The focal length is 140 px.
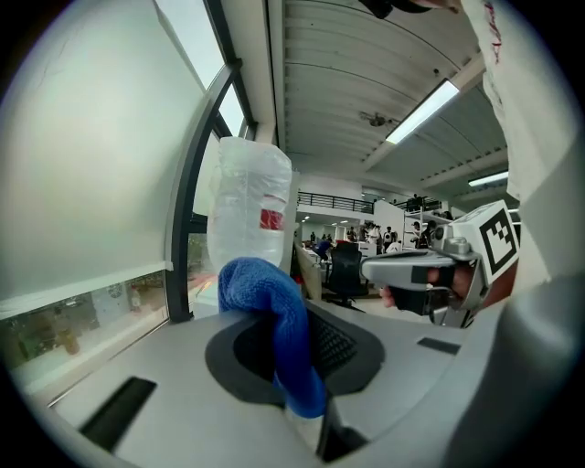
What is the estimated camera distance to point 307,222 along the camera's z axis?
4.760 meters

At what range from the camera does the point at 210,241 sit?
13.55 inches

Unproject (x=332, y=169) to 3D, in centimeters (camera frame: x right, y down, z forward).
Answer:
(85.8, -140.9, 278.3)

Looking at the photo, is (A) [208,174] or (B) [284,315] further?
(A) [208,174]

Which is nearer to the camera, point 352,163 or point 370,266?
point 370,266

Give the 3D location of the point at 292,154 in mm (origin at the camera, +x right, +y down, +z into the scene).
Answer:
(5, -1704, 2725)

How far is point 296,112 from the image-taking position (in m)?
1.636

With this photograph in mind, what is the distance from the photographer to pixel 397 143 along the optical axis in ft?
4.903

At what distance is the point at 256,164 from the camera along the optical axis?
0.337m

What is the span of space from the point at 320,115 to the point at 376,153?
1.299 meters

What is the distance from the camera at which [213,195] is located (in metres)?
0.358

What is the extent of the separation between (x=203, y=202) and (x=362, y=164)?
3.199 metres

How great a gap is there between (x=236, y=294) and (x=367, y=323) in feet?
0.257

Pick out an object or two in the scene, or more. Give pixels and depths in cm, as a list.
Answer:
- bottle [249, 211]: 34.6 cm
- blue cloth [291, 334]: 7.8 cm

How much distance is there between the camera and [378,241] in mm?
3938

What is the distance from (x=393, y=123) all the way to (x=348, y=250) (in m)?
2.090

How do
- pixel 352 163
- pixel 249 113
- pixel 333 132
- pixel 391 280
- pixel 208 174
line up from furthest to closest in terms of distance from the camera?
pixel 352 163
pixel 333 132
pixel 249 113
pixel 208 174
pixel 391 280

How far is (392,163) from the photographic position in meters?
2.409
